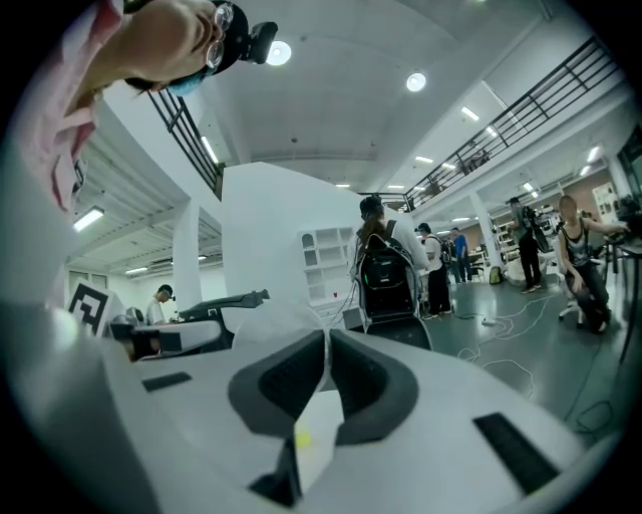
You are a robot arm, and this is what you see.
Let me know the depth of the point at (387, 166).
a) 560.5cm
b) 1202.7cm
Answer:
a
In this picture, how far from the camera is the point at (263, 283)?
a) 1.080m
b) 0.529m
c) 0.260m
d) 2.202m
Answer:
d
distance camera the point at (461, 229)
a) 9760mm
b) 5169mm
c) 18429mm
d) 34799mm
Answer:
b
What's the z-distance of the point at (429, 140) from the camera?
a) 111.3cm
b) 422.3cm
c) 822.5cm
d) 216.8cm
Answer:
b
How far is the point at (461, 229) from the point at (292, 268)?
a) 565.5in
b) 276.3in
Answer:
b
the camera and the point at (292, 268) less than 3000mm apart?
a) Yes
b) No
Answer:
a
